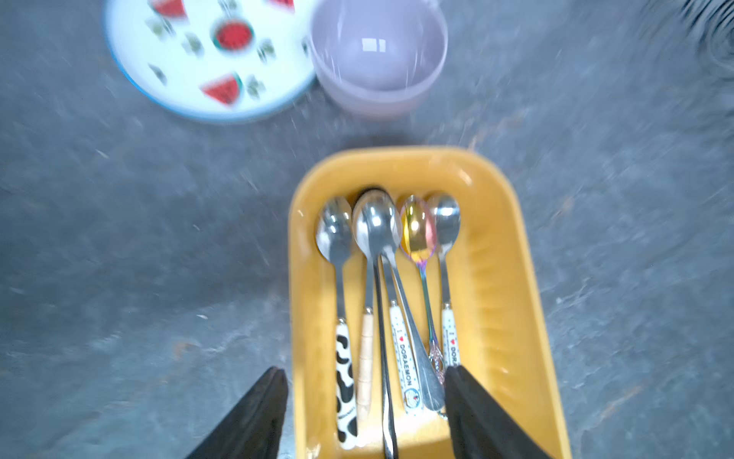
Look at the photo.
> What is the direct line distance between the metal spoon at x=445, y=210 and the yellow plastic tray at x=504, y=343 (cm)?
11.4 centimeters.
